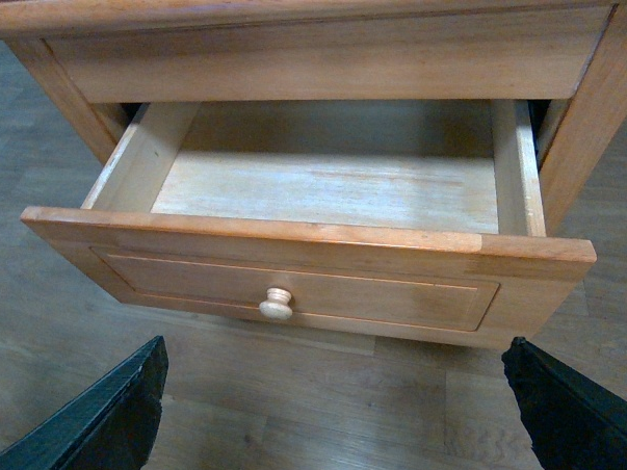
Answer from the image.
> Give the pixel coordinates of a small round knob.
x=276, y=304
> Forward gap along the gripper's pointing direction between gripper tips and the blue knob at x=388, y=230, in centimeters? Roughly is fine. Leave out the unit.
Blue knob not found
